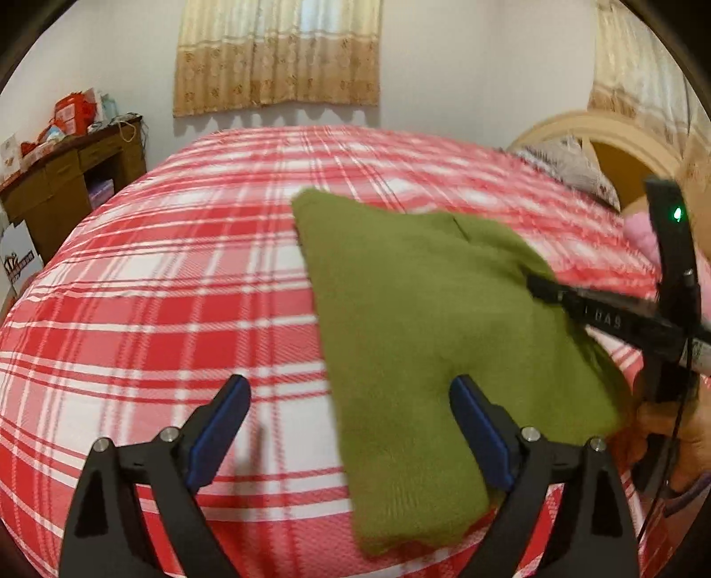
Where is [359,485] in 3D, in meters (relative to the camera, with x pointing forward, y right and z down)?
(0.098, 0.005, 0.078)

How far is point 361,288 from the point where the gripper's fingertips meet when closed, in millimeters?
58

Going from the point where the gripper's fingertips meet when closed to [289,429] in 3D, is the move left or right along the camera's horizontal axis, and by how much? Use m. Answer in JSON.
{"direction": "left", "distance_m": 0.029}

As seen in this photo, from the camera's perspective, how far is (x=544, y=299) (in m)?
0.172

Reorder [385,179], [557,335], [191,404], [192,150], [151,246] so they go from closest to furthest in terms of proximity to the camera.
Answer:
[191,404]
[557,335]
[151,246]
[385,179]
[192,150]

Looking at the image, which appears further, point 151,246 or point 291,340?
point 151,246

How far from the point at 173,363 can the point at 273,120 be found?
2.009 m

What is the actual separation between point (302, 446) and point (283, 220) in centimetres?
24.1

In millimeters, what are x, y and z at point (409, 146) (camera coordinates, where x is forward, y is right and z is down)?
(758, 202, -506)

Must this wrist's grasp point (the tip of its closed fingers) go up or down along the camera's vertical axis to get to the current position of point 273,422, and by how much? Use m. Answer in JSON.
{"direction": "down", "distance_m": 0.026}

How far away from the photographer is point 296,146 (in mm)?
613

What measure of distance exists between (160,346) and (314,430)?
11.8cm

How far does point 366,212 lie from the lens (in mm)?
240

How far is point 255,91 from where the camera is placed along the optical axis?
1.350 metres

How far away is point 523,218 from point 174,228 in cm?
52.9

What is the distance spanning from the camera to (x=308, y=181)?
399 mm

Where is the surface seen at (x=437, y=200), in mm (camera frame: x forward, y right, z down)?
(379, 138, -156)

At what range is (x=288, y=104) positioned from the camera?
1515mm

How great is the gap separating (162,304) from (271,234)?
0.132 m

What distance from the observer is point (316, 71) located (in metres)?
1.338

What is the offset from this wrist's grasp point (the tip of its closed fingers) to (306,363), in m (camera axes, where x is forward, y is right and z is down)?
(0.027, -0.024, 0.001)

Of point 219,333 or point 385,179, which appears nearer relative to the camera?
point 219,333

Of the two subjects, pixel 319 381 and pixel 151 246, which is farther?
pixel 151 246

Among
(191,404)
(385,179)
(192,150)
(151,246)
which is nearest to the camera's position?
(191,404)

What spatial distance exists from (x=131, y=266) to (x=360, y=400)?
25.1 centimetres

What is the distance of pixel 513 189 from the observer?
534 millimetres

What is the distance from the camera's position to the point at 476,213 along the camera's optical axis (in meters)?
0.368
